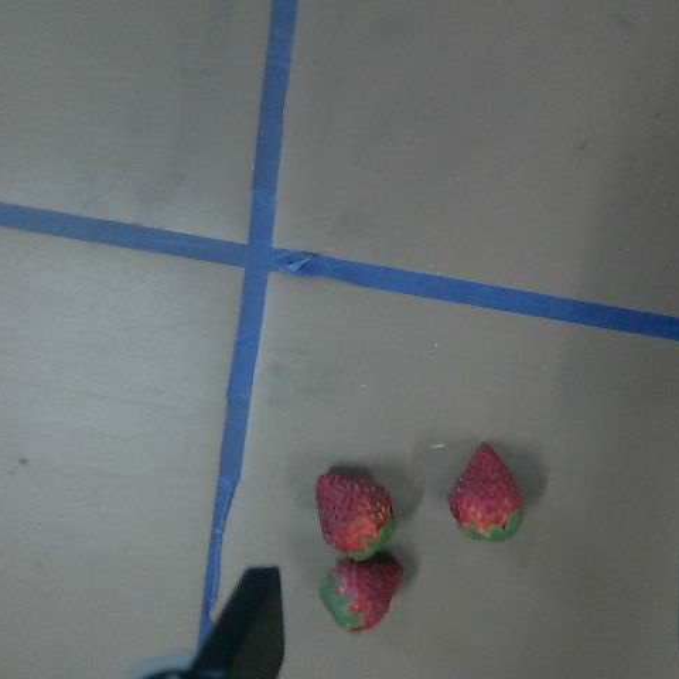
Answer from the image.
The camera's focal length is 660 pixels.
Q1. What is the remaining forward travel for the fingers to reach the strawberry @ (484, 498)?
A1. approx. 10.8 cm

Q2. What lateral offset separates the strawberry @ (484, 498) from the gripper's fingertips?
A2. right 1.0 cm

